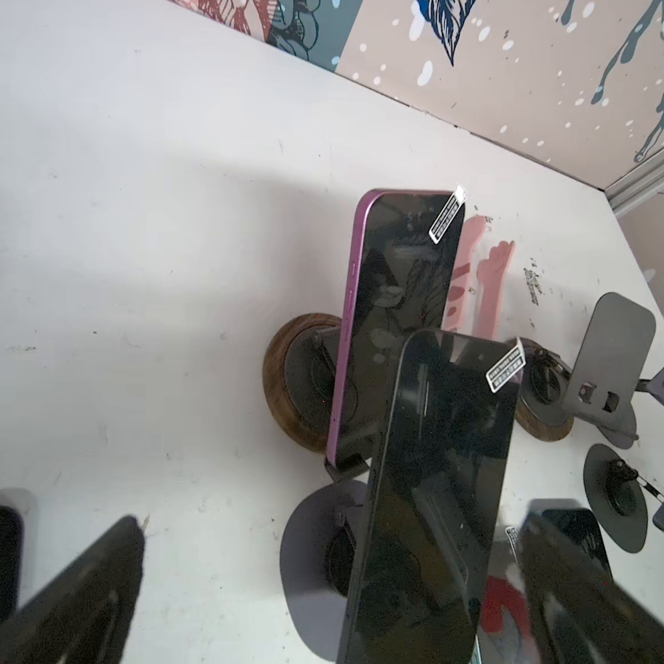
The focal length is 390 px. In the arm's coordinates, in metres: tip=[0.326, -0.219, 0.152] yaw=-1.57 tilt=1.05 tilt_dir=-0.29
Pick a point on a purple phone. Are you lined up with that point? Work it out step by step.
Purple phone: at (401, 266)
Going straight down, the gripper lands at: (203, 543)
Error right in the picture ≈ 0.056 m
Error up in the picture ≈ 0.109 m
Picture right, in the arm's axes = (cos(yaw), sin(yaw)) = (cos(-1.57), sin(-1.57)) = (0.001, -1.000)
Picture up, in the arm's axes = (-sin(yaw), cos(yaw)) = (1.000, 0.001)
Move = error right · picture right + error up · picture up = 0.056 · (0.001, -1.000) + 0.109 · (1.000, 0.001) = (0.109, -0.056) m
Goal = tip + move = (0.326, -0.219) + (0.109, -0.056) = (0.435, -0.275) m
Distance to move = √(0.109² + (-0.056)²) = 0.123 m
Lined up (within 0.02 m)? 0.123 ≥ 0.02, so no
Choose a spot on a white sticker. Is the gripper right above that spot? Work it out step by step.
White sticker: at (454, 201)
Going straight down, the gripper lands at: (203, 543)
Error right in the picture ≈ 0.077 m
Error up in the picture ≈ 0.139 m
Picture right, in the arm's axes = (cos(yaw), sin(yaw)) = (cos(-1.57), sin(-1.57)) = (0.001, -1.000)
Picture up, in the arm's axes = (-sin(yaw), cos(yaw)) = (1.000, 0.001)
Move = error right · picture right + error up · picture up = 0.077 · (0.001, -1.000) + 0.139 · (1.000, 0.001) = (0.139, -0.077) m
Goal = tip + move = (0.326, -0.219) + (0.139, -0.077) = (0.465, -0.296) m
Distance to move = √(0.139² + (-0.077)²) = 0.159 m
Lined up (within 0.02 m)? 0.159 ≥ 0.02, so no
